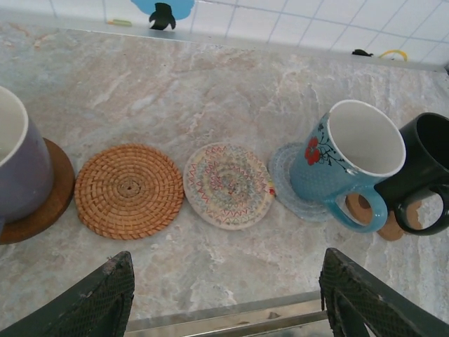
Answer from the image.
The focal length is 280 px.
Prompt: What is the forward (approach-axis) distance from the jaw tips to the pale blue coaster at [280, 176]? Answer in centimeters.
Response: 22.1

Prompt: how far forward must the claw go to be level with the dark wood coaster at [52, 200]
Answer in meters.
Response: 0.140

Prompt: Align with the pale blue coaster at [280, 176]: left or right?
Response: right

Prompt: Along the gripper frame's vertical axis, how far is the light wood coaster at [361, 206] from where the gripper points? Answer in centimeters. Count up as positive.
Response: -12.3

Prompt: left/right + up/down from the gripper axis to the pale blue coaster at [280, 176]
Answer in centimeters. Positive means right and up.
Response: (6.7, -8.7)

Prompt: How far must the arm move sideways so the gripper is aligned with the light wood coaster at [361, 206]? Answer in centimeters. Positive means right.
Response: 16.9

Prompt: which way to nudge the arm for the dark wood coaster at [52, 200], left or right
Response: left

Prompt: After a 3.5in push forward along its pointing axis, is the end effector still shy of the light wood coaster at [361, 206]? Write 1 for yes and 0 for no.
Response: 1

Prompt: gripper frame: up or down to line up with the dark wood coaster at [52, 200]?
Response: down

